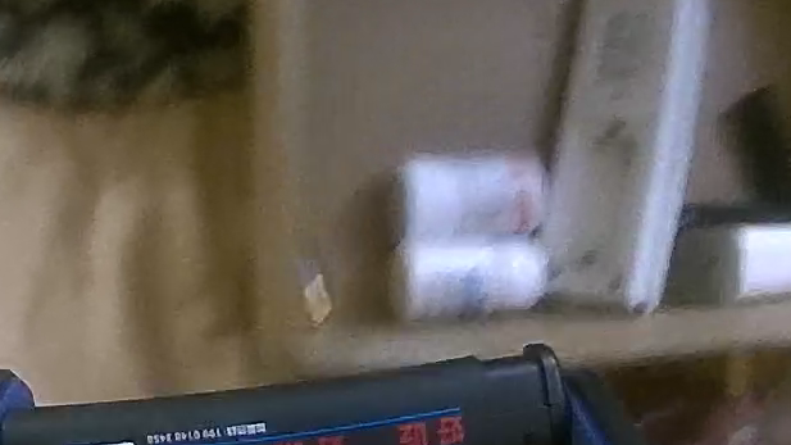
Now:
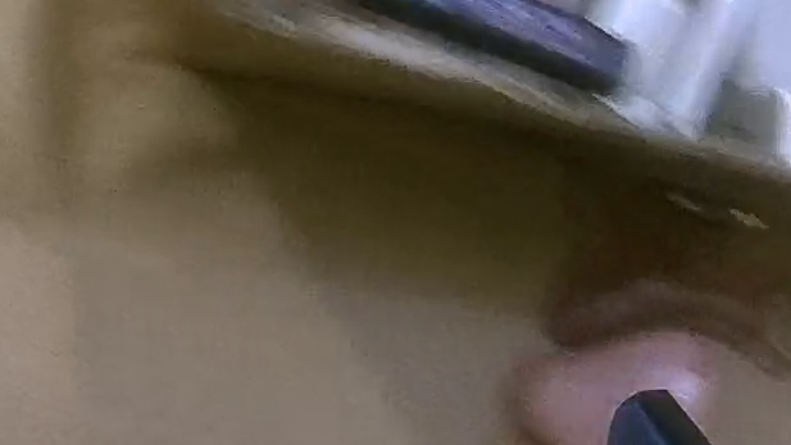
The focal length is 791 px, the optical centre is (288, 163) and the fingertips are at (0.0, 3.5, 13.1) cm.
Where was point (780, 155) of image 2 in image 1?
[737, 290]
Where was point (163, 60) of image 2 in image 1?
[237, 332]
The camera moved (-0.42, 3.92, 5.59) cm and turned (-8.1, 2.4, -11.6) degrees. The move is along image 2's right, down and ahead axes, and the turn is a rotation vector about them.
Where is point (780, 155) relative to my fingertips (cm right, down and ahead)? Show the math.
Match in image 1: (737, 290)
Lens distortion: too large to triangulate
Depth ≈ 20.1 cm
Right of the camera ≈ 14.5 cm
Down from the camera ≈ -0.2 cm
From the fingertips = (right, down, depth) − fingertips = (14.5, -0.2, 20.1) − (0.0, 3.5, 13.1) = (14.5, -3.7, 7.0) cm
Between the fingers? no
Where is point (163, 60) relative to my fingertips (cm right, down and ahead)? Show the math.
Match in image 1: (237, 332)
Lens distortion: small
Without the rotation = (237, 332) rotated by (8.1, -2.4, 11.6) degrees = (184, 202)
Disparity in y = 202 − 60 = 142 px
Pixels from centre = 202 − 163 = 39 px
Depth = (focal length × move down − pixels from centre × move ahead) / disparity = (791 × 3.92 − 39 × 5.59) / 142 = (3100.72 − 218.01) / 142 = 2882.71 / 142 = 20.3 cm
Right of the camera = (x − centre x) × depth / focal length = (163 − 288) × 20.3 / 791 = -3.2 cm
Down from the camera = (y − centre y) × depth / focal length = (60 − 163) × 20.3 / 791 = -2.6 cm
From the fingertips = (right, down, depth) − fingertips = (-3.2, -2.6, 20.3) − (0.0, 3.5, 13.1) = (-3.2, -6.1, 7.2) cm
Between the fingers? no
